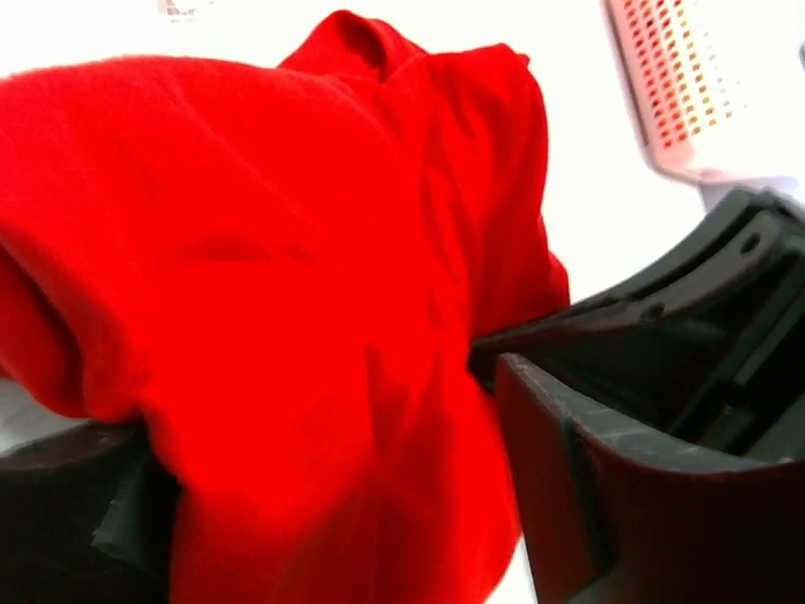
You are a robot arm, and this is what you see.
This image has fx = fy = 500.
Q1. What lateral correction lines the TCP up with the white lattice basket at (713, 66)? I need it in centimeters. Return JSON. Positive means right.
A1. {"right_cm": 27.7}

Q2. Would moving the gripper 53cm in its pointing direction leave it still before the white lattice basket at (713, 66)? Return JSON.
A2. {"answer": false}

